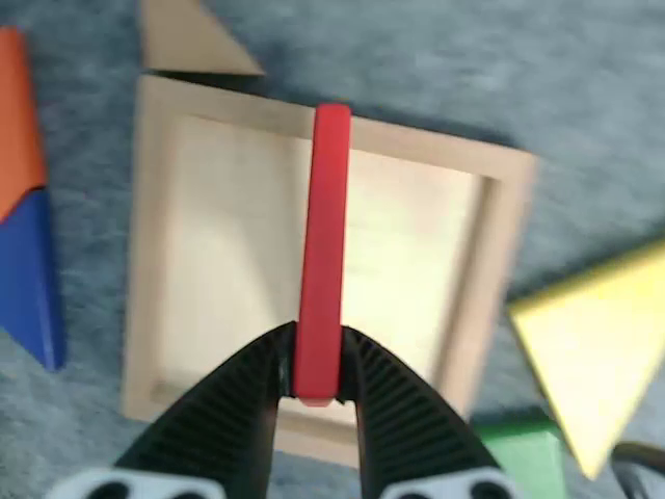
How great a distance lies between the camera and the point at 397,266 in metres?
0.158

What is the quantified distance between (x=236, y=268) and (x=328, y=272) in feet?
0.211

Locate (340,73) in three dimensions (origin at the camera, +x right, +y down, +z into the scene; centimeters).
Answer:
(-0.1, -5.5, 14.7)

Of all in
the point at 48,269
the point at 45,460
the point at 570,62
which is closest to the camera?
the point at 570,62

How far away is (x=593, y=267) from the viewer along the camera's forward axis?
0.513ft

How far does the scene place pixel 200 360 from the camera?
173mm

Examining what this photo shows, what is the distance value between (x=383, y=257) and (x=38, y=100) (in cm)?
12.6

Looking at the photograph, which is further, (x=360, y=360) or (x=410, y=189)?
(x=410, y=189)

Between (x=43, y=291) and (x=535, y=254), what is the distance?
0.557 feet

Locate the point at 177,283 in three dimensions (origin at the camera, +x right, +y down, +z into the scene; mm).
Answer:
(-59, 12, 165)

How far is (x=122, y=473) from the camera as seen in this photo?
0.235ft

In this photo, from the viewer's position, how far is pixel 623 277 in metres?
0.146

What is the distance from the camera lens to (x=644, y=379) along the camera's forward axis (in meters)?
0.155

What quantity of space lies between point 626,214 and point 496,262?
1.75 inches

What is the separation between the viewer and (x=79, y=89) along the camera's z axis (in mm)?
154

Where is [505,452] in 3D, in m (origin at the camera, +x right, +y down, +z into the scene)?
(0.057, 0.072, 0.167)

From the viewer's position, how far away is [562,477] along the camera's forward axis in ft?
0.550

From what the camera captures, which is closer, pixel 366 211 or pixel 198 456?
pixel 198 456

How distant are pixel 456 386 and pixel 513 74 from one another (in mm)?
103

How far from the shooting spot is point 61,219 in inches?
6.52

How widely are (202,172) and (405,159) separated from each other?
0.067m

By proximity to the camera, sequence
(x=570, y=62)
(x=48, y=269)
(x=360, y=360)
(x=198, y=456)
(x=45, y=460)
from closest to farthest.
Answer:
(x=198, y=456)
(x=360, y=360)
(x=570, y=62)
(x=48, y=269)
(x=45, y=460)

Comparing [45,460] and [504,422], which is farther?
[45,460]
